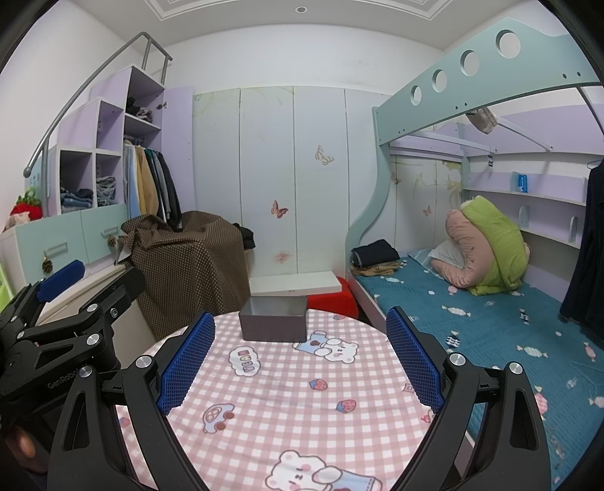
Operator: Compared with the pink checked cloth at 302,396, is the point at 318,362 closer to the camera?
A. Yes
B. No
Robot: B.
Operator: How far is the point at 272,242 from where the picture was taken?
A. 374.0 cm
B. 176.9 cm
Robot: B.
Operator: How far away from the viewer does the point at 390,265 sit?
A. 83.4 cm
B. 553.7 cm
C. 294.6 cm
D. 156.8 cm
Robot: D.
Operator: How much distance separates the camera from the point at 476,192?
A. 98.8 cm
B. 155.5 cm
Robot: B.
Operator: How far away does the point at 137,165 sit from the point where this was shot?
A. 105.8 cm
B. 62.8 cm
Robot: A.
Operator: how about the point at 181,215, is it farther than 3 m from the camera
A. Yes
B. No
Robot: B.
